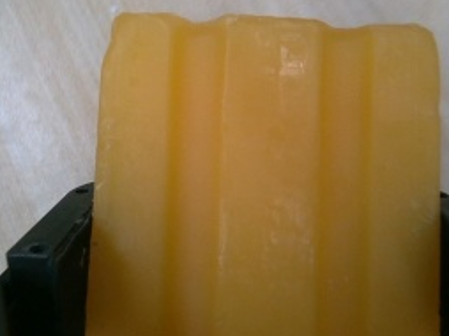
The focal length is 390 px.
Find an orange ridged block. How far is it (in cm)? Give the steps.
Location: (266, 200)
Endpoints: (94, 198), (439, 198)
Apparent size = 439 - 94 = 345 px
Actual size ≈ 6.9 cm
Distance = focal length · actual size / apparent size = 390 · 6.9 / 345 = 7.8 cm
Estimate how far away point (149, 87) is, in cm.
7.6
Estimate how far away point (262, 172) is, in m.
0.07
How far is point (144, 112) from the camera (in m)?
0.08
